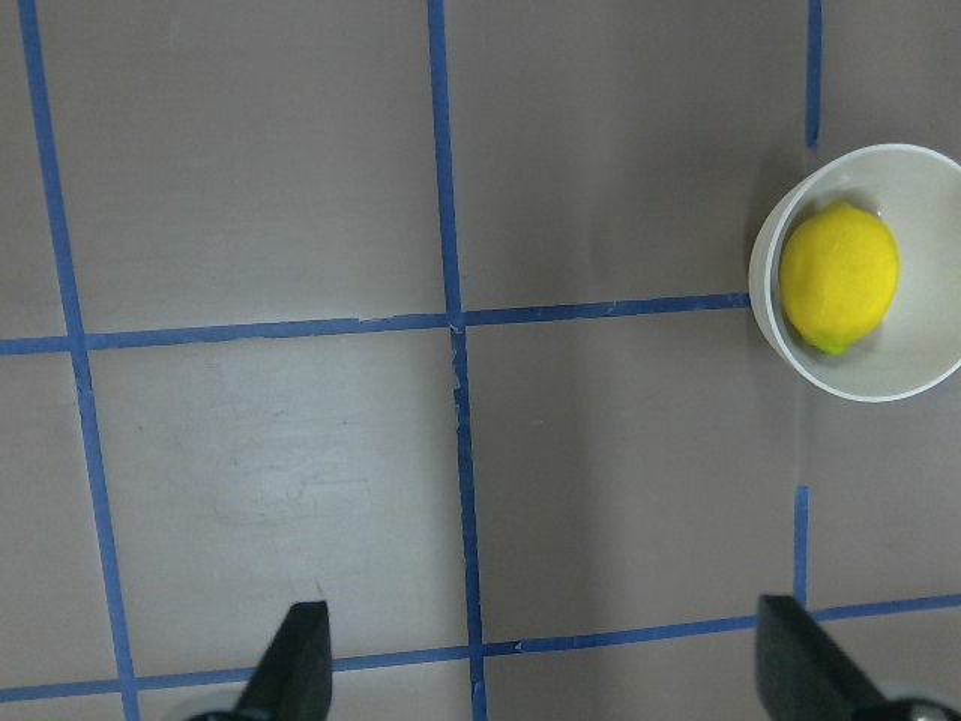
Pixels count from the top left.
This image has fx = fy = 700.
the lemon at (838,259) distance from fingertips - 34.2 cm
fingertip-to-bowl at (906,184) distance - 40.0 cm
